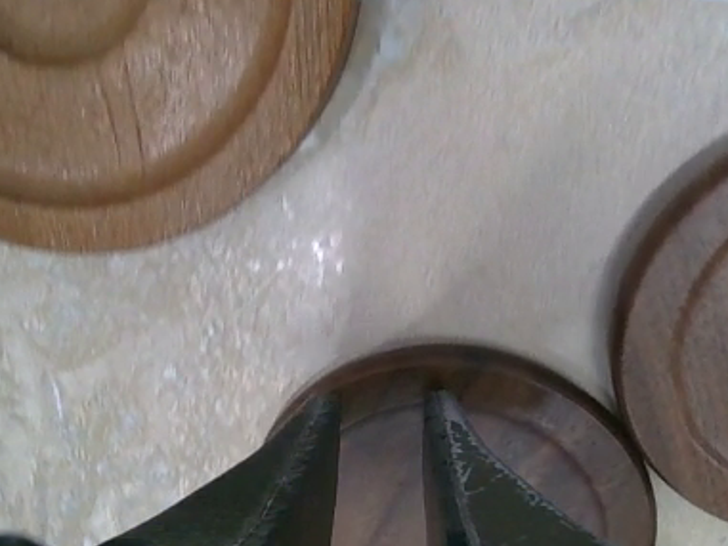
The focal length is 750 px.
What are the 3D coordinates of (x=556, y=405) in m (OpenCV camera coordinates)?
(0.038, 0.026, 0.144)

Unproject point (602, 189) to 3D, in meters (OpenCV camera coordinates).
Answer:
(0.045, -0.015, 0.136)

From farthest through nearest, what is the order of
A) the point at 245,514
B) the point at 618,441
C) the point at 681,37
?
the point at 618,441, the point at 681,37, the point at 245,514

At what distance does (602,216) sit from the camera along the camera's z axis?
13.7 centimetres

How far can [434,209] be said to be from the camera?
0.467ft

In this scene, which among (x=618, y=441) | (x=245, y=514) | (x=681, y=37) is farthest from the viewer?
(x=618, y=441)

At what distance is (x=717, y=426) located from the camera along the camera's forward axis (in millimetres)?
139

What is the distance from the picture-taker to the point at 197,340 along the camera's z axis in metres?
0.161

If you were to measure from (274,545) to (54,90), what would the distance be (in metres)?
0.096

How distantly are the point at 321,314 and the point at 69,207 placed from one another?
0.170 ft

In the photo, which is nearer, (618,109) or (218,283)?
(618,109)

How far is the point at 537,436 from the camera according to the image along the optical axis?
5.80 inches

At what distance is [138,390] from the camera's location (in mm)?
168

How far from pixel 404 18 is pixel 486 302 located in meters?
0.056

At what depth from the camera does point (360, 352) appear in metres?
0.156

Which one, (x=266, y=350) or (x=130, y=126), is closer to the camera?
(x=130, y=126)

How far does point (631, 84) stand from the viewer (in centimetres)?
12.8

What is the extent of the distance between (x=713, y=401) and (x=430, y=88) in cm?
8.0

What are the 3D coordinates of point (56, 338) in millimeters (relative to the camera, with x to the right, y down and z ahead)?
(-67, 14, 166)

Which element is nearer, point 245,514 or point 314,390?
point 245,514

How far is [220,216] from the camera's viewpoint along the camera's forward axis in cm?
15.0

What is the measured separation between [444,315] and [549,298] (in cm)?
2.1
